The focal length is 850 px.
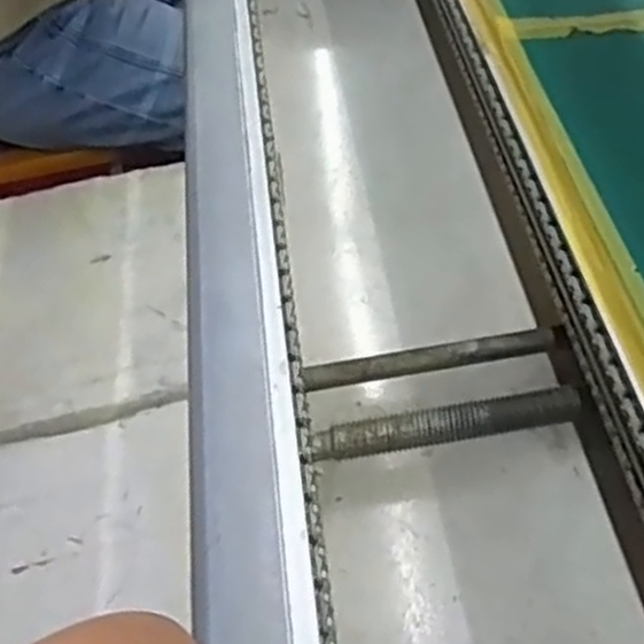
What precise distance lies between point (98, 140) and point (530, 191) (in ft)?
2.10

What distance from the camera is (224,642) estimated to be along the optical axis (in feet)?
1.07

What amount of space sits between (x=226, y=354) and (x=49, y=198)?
525mm

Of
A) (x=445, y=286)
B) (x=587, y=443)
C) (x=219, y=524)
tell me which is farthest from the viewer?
(x=445, y=286)

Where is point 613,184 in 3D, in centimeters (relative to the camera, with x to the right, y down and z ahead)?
(15.9, -7.5, 45.4)

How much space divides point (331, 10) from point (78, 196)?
31.2 centimetres

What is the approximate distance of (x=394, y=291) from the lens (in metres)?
0.58

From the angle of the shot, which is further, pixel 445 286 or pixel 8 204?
pixel 8 204

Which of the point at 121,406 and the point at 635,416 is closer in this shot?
the point at 635,416

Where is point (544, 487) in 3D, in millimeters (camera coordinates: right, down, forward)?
(123, 91, 473)

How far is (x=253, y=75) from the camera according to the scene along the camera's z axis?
0.57 meters

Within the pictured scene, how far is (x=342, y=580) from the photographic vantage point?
1.478ft

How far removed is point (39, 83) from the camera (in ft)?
2.98

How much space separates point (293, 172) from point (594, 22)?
24.9 cm

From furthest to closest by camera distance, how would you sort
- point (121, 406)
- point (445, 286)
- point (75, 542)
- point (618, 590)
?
point (121, 406) → point (75, 542) → point (445, 286) → point (618, 590)

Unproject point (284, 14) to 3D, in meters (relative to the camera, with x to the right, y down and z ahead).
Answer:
(-0.037, -0.303, 0.816)

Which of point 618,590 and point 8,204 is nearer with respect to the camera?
point 618,590

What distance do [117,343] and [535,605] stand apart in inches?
16.66

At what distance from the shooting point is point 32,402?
706 millimetres

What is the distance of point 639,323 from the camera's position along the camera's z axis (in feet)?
1.28

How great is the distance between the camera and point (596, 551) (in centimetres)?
44.6

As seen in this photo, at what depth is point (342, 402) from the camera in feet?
1.72
